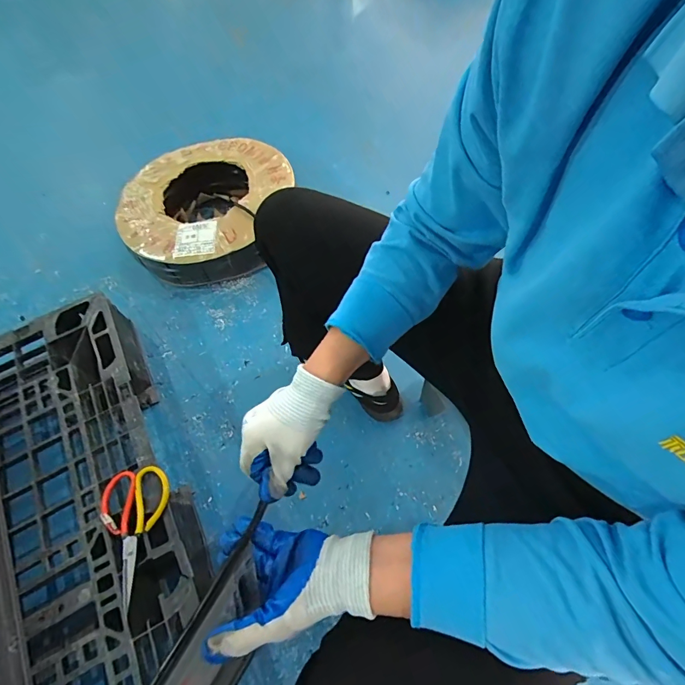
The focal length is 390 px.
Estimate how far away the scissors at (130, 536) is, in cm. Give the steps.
Edges: (169, 482), (122, 610)
Physical span across the view: about 22.0 cm
Span in the image = sqrt((169 - 122)^2 + (610 - 482)^2) = 136 px
Depth = focal length * physical span / span in the image = 390 * 22.0 / 136 = 63.1 cm
